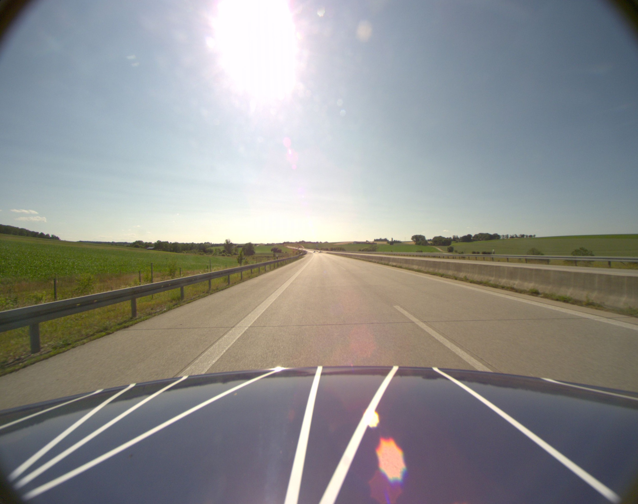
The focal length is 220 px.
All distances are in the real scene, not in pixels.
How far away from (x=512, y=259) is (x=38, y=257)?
3081 inches

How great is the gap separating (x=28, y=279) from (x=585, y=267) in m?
49.8

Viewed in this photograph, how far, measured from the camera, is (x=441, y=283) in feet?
33.7

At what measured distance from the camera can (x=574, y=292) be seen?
5929 millimetres

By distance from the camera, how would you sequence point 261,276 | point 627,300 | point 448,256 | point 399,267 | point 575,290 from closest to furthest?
point 627,300
point 575,290
point 261,276
point 399,267
point 448,256

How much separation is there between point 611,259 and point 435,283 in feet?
48.0

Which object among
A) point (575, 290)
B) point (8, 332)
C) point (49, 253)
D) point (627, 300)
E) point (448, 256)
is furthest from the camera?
point (49, 253)

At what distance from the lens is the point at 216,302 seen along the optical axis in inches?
311

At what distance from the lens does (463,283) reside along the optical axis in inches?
394

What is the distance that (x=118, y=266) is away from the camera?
46226 mm

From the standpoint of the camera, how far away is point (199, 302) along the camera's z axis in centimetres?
790

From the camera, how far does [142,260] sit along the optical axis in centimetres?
6430

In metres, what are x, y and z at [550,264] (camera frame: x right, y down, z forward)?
(19.69, 0.89, 19.16)

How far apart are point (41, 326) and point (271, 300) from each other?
5047mm

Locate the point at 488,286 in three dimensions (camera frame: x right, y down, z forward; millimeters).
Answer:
(6620, 1252, 8796)

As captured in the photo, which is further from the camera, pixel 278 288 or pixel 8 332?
pixel 278 288

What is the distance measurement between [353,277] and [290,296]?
19.7 ft

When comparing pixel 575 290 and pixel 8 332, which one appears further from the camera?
pixel 575 290

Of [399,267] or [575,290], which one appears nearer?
[575,290]

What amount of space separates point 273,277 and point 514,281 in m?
12.3

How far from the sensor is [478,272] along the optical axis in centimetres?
957

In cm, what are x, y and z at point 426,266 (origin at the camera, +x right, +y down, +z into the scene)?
(678, 75, 1431)

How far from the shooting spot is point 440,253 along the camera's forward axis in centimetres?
3666
